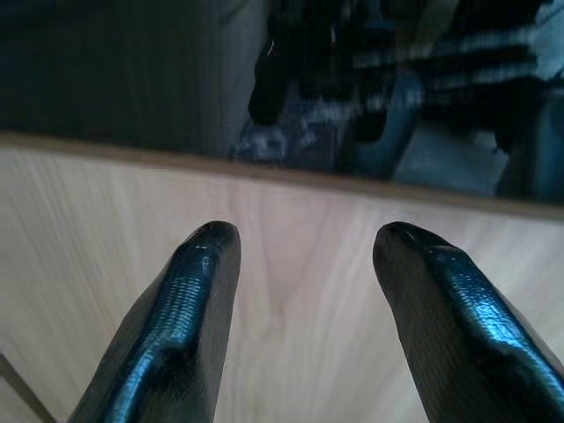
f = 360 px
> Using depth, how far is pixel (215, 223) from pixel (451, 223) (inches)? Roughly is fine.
~6 inches.
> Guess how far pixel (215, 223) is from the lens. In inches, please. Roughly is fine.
~4 inches.
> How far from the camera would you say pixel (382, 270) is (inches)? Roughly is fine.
~4 inches.
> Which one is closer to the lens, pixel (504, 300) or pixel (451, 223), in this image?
Pixel (504, 300).
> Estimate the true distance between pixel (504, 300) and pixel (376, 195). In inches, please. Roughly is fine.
~5 inches.
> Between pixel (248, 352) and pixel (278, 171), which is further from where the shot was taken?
Pixel (248, 352).
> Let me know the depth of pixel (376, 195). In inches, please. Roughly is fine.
~7 inches.
